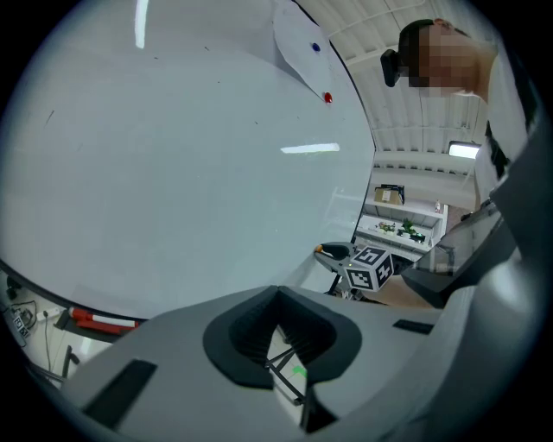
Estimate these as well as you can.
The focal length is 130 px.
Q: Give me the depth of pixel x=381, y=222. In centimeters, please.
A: It's about 160.6 centimeters away.
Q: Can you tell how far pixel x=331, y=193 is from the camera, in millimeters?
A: The depth is 363 millimeters.
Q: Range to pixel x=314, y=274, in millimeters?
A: I'd estimate 425 millimeters.
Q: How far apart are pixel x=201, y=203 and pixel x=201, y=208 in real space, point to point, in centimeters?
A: I'd say 0.7 centimeters.
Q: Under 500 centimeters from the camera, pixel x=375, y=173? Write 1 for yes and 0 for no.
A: 1
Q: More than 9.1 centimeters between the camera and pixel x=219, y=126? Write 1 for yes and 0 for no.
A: 1
